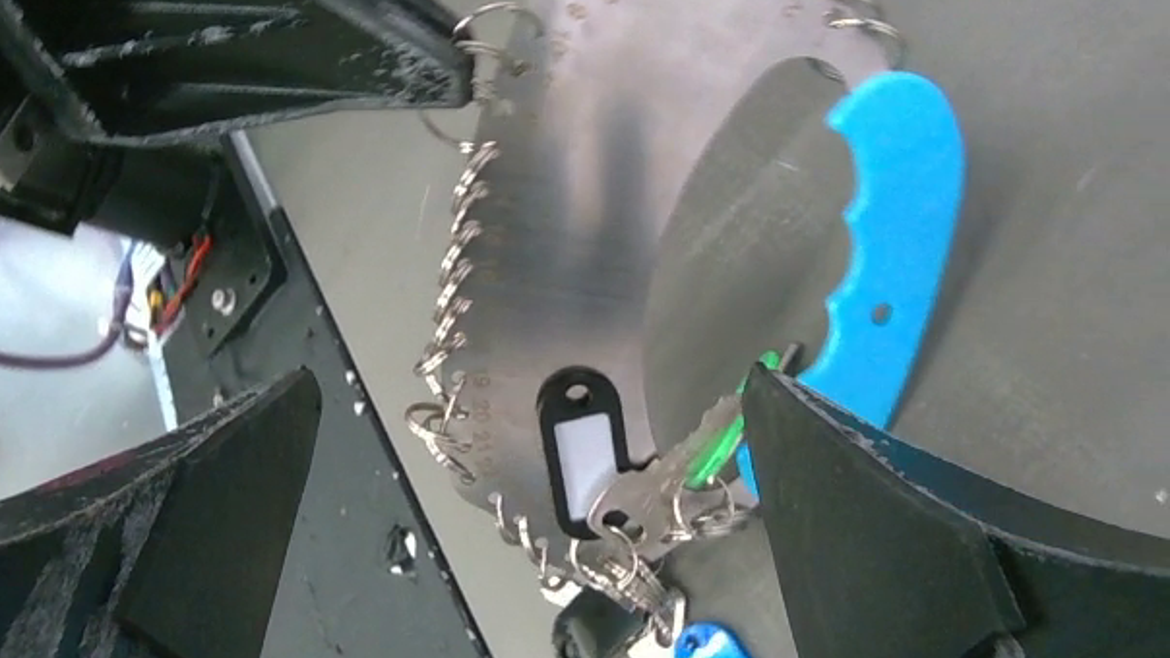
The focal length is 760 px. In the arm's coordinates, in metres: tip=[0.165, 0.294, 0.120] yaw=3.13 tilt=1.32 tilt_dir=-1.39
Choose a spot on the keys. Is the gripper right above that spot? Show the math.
Keys: pixel (601, 461)
Going straight down, the gripper lands at: (669, 433)
Error right in the image ~ -0.015 m
Error up in the image ~ -0.006 m
Image right, in the arm's axes = (cos(yaw), sin(yaw)) = (cos(3.13), sin(3.13)) = (-1.000, 0.012)
Image up, in the arm's axes = (-sin(yaw), cos(yaw)) = (-0.012, -1.000)
Move = error right * image right + error up * image up = -0.015 * (-1.000, 0.012) + (-0.006) * (-0.012, -1.000) = (0.015, 0.006) m
Target = tip + move = (0.165, 0.294) + (0.015, 0.006) = (0.180, 0.300) m
Distance to move = sqrt(0.015**2 + 0.006**2) = 0.016 m
Lined up (within 0.02 m)? 0.016 < 0.02, so yes
